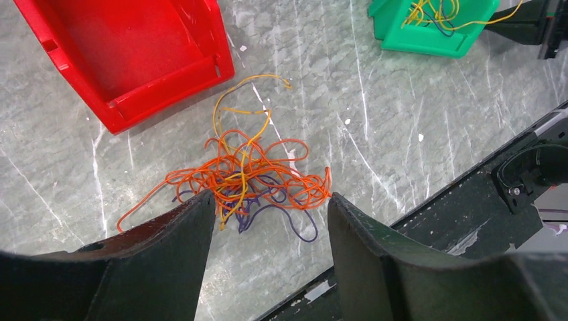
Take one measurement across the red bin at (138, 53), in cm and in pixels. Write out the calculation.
Physical size ≈ 13.0 cm
Edge pixels: (56, 66), (233, 66)
Size in the image = 233 − 56 = 177 px
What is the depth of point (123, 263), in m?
0.064
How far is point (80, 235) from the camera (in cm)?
24.8
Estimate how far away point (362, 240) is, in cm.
8.5
